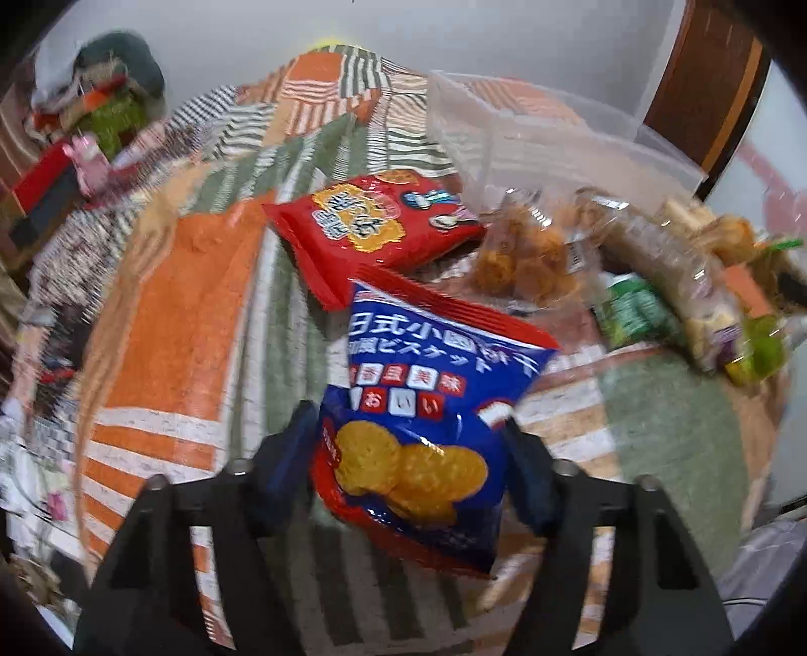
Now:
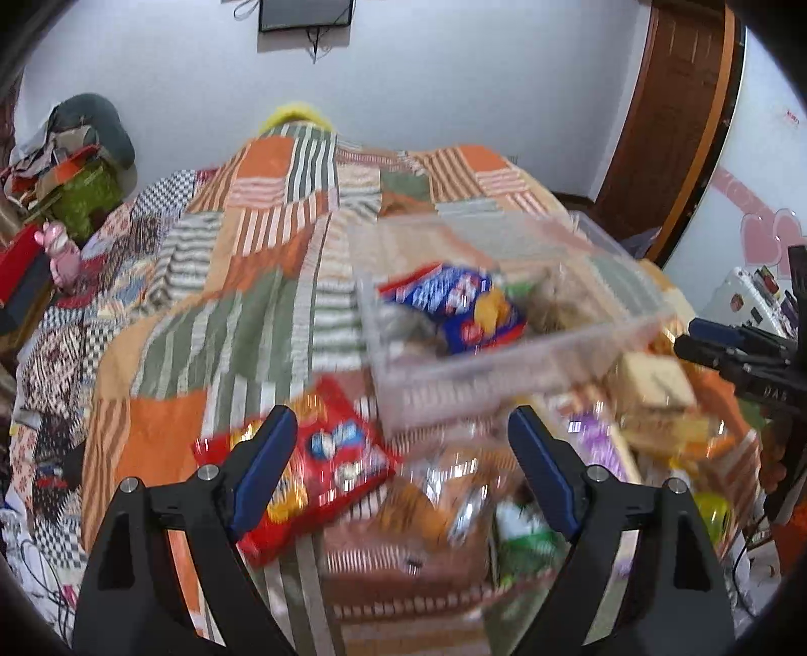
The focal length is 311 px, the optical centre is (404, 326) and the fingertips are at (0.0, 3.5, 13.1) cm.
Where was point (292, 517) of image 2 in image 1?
[386, 247]
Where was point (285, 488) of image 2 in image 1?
[377, 224]
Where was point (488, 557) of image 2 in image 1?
[594, 313]
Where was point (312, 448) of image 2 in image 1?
[406, 198]
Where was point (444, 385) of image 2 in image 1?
[532, 145]
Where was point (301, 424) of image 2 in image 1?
[394, 182]
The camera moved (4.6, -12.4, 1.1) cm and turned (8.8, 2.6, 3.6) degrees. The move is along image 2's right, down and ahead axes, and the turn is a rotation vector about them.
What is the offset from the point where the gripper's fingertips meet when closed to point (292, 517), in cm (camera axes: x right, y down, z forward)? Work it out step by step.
In image 1: (386, 247)
Lens distortion: too large to triangulate
Estimated depth ~ 14.5 cm
Right of the camera ~ -6.4 cm
Down from the camera ~ 11.0 cm
Offset = (right, down, depth) - fingertips = (-6.4, 11.0, 14.5) - (0.0, 3.5, 13.1) = (-6.4, 7.5, 1.4) cm
If I closed now, would that point be between the fingertips? no
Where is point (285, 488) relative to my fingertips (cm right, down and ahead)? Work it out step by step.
In image 1: (377, 224)
Lens distortion: too large to triangulate
Estimated depth ~ 15.5 cm
Right of the camera ~ -7.0 cm
Down from the camera ~ 9.5 cm
Offset = (right, down, depth) - fingertips = (-7.0, 9.5, 15.5) - (0.0, 3.5, 13.1) = (-7.0, 6.0, 2.4) cm
If I closed now, would that point be between the fingertips? no
